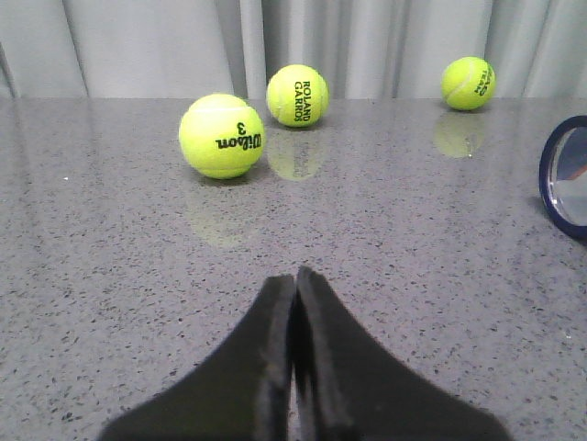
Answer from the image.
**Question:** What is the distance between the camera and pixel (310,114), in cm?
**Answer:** 49.2

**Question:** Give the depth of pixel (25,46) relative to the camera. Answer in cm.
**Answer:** 57.9

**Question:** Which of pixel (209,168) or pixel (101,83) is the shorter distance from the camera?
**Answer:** pixel (209,168)

